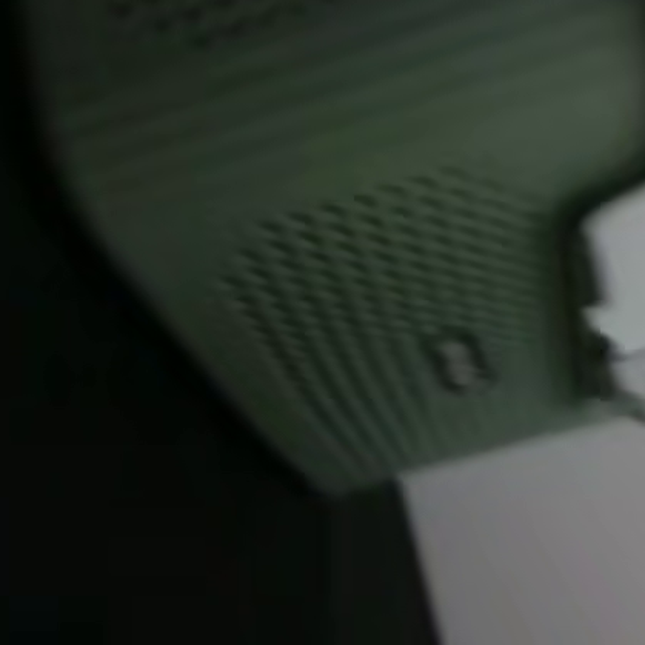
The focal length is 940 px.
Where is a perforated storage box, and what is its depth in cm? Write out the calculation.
Pixel: (359, 260)
Endpoints: (65, 199), (611, 199)
Size in pixels = 611 - 65 = 546 px
Physical size ≈ 17.4 cm
Depth = focal length × physical size / size in pixels = 940 × 17.4 / 546 = 30.0 cm
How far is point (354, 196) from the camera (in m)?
0.297
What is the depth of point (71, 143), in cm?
28.1
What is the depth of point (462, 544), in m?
0.961
